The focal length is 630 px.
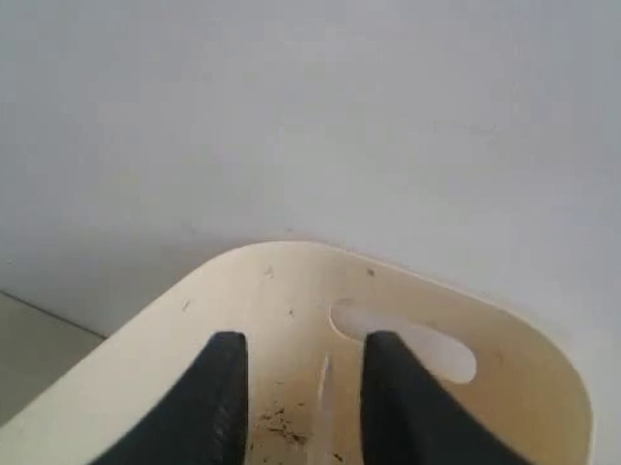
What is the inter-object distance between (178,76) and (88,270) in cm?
18.2

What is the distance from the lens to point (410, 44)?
24.5cm

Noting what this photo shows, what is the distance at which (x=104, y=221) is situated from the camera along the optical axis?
1.301ft

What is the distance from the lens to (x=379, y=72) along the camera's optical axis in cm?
25.7

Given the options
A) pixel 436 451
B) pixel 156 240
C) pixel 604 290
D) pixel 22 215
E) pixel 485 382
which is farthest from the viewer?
pixel 22 215

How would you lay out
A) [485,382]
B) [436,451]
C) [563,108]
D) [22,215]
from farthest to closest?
[22,215]
[485,382]
[563,108]
[436,451]

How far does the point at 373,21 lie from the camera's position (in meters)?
0.25

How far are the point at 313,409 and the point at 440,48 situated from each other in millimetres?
225

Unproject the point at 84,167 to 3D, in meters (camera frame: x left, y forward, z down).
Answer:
(0.136, 0.380, -0.039)

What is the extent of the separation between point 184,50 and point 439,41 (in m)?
0.12

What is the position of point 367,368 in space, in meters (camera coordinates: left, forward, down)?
(-0.010, 0.111, 0.023)

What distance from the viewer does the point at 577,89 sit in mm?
225

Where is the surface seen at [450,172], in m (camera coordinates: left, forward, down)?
(-0.059, 0.266, -0.025)

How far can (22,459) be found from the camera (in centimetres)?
23.0

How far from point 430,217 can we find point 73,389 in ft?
0.53

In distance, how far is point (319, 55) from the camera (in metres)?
0.27

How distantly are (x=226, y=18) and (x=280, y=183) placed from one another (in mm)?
82

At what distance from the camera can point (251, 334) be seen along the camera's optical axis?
34.0cm

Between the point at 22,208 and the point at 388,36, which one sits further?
the point at 22,208

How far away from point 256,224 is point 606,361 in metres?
0.18

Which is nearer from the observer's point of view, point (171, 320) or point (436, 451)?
point (436, 451)

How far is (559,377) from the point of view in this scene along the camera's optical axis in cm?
25.7

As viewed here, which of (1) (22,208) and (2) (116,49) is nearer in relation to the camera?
(2) (116,49)
